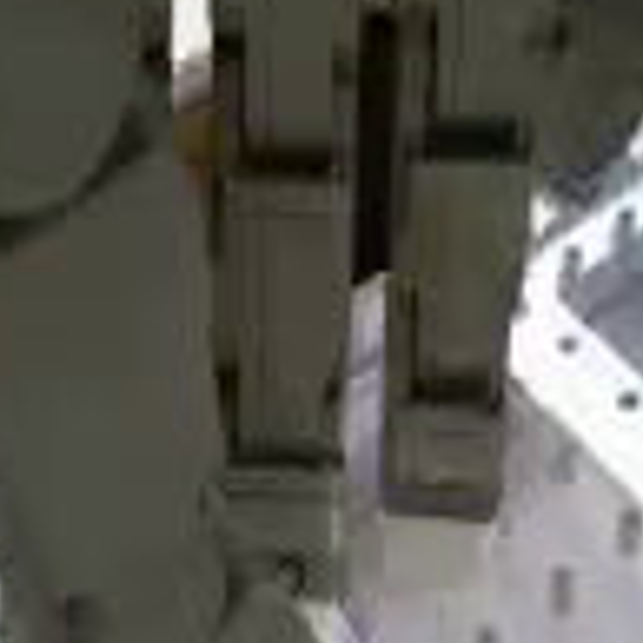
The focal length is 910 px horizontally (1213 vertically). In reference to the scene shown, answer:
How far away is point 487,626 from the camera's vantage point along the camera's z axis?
0.802ft

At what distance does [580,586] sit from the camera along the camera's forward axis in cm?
25.0

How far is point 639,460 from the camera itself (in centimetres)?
27.1

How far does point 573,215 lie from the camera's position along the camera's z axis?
345 millimetres

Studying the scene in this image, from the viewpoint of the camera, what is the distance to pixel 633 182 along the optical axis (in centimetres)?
35.2

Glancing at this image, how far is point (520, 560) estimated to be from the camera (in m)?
0.257

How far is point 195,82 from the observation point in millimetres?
588
